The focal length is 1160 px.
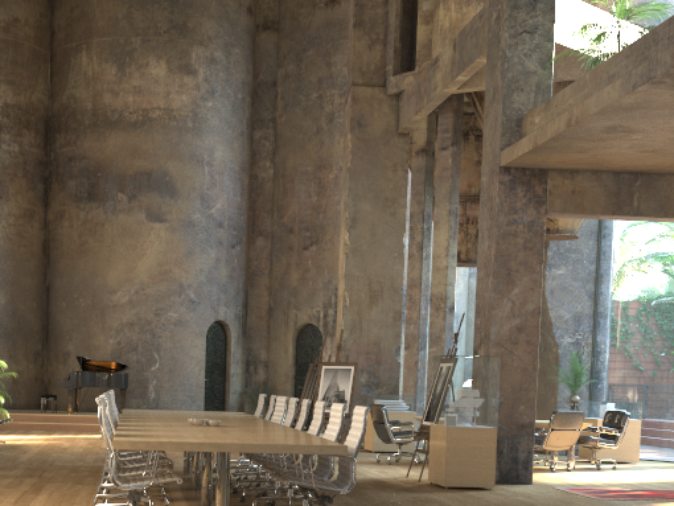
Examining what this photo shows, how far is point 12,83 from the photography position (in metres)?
27.8

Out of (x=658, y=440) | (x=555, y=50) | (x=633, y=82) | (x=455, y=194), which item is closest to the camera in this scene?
(x=633, y=82)

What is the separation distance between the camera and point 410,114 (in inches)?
824

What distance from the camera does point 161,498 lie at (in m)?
9.97

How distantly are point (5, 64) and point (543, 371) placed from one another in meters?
14.4

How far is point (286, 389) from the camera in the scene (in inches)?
1126

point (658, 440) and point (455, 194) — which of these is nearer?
point (455, 194)

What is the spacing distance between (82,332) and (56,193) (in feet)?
11.6

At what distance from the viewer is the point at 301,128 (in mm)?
29137

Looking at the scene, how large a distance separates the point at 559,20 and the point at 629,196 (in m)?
2.75

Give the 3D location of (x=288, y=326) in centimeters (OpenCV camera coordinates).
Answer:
(-118, 180, 2876)

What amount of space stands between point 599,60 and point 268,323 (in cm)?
1651

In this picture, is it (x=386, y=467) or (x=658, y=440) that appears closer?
(x=386, y=467)

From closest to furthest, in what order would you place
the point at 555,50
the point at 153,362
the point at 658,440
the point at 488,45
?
the point at 488,45
the point at 555,50
the point at 153,362
the point at 658,440

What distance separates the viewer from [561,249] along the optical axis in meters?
21.6

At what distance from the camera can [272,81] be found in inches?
1188

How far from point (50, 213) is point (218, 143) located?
4.44m

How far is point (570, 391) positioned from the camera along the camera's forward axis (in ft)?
70.2

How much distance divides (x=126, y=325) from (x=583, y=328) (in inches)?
426

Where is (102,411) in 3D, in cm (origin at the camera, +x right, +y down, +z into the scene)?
(-164, 109, 802)

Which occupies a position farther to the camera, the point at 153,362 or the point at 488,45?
the point at 153,362

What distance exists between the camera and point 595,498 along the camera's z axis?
12.8 meters

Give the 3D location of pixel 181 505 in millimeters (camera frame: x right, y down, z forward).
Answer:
(-1432, 2324, 10567)
